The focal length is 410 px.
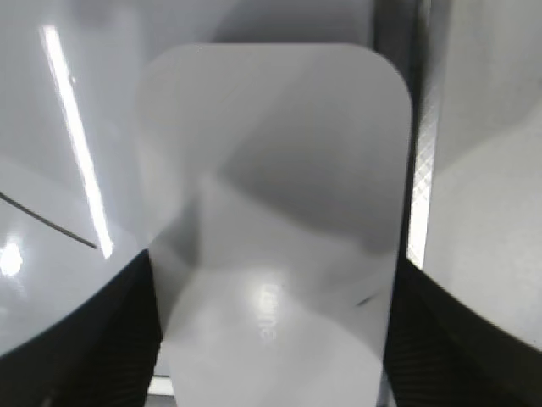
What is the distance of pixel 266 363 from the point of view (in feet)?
0.372

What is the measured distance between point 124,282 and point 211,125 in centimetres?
4.1

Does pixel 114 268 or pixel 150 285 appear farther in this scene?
pixel 114 268

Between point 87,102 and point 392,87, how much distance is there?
0.288ft

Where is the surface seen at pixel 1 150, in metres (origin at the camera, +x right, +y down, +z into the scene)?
(-0.087, -0.012, 0.134)

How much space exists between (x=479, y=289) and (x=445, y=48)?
86 mm

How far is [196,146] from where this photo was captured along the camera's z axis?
0.093 m

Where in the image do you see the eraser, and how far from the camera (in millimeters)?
(276, 230), 97 millimeters

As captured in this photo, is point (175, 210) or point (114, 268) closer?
point (175, 210)

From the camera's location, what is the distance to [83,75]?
120mm

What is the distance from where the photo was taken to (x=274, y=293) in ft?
0.340

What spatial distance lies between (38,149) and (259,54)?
86 millimetres

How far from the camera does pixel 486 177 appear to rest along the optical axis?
12.8 cm

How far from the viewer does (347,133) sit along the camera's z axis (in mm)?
89

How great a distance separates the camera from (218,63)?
8.9cm

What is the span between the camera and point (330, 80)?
0.286ft

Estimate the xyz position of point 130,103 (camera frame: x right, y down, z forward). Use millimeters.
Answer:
(-42, -25, 122)

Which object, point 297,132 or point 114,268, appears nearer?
point 297,132
